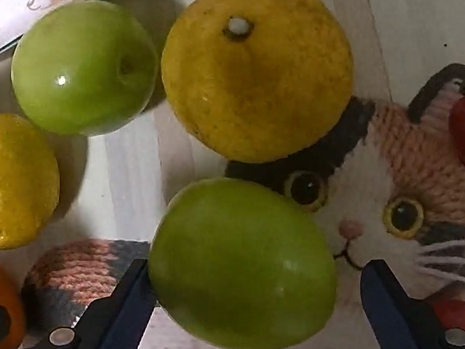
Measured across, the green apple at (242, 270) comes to 58mm.
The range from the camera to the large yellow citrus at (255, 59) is 79mm.
